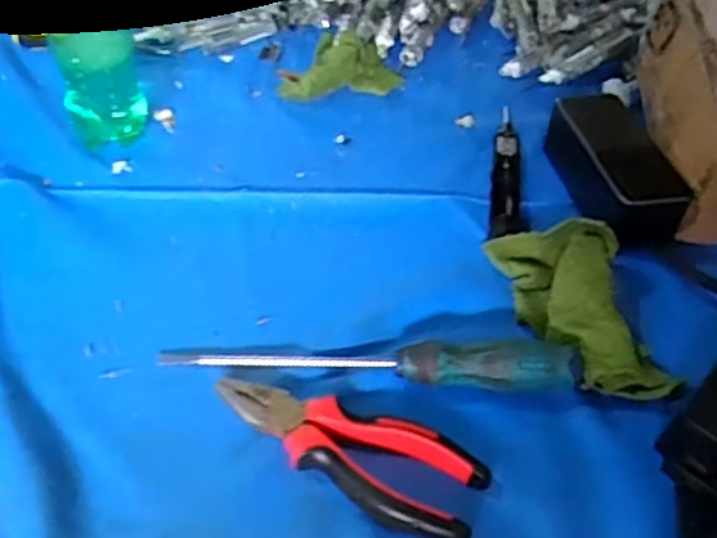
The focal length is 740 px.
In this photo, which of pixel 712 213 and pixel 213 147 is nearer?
pixel 712 213

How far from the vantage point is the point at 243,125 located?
61.8 centimetres

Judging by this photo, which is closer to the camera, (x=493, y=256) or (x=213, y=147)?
(x=493, y=256)

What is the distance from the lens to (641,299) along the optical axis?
508mm

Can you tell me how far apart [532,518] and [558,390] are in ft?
0.261

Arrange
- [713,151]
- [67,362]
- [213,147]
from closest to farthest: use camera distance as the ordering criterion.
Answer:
1. [67,362]
2. [713,151]
3. [213,147]

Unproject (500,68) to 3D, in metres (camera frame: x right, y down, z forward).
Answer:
(0.131, -0.186, 0.691)

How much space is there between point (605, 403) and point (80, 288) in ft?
1.118

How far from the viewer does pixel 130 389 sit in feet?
1.420

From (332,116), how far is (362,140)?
0.133ft

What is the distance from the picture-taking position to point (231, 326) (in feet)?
1.540

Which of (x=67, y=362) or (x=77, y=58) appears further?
(x=77, y=58)

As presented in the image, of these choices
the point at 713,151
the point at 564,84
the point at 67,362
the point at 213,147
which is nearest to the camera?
the point at 67,362

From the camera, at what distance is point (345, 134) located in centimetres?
61.4

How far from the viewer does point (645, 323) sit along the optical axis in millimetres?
496

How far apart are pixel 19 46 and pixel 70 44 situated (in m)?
0.183

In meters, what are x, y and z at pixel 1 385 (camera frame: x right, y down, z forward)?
(-0.210, 0.069, 0.424)

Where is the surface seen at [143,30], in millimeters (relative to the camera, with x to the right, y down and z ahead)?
(-209, -232, 706)

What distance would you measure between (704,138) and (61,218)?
1.482 feet

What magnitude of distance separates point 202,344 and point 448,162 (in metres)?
0.255

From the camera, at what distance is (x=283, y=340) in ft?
1.520

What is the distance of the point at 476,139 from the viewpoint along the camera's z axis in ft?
2.017

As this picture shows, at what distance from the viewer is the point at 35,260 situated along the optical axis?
1.631 feet
